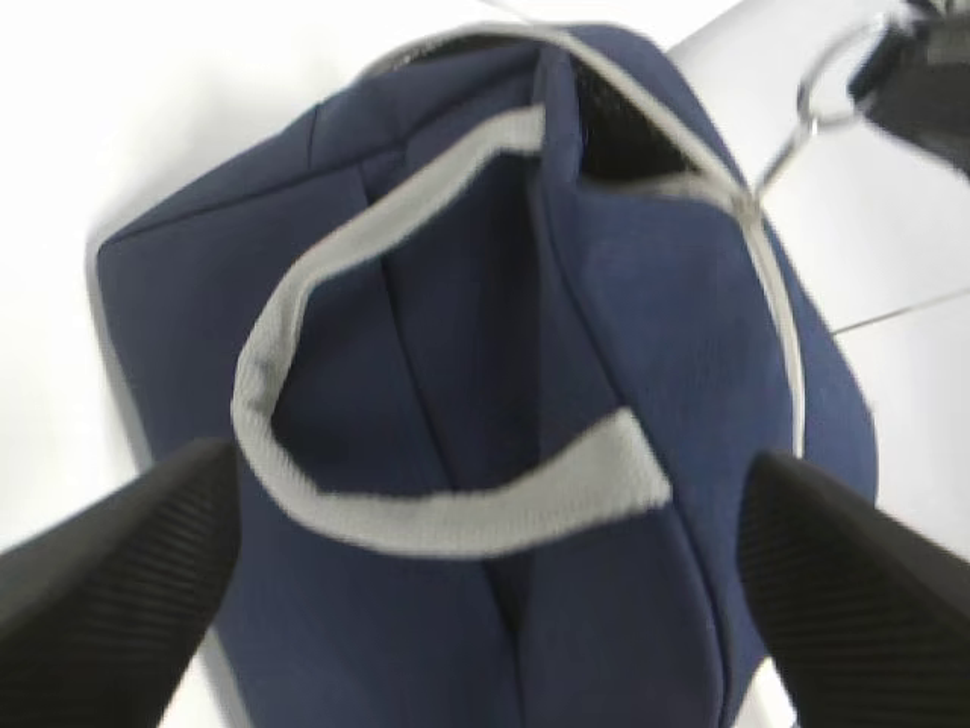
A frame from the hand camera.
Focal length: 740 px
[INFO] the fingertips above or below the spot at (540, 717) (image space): Above.
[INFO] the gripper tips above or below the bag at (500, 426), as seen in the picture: Below.
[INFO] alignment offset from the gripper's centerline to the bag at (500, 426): 0.1 in to the right, 1.0 in down.
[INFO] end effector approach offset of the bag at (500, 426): 3.4 in.
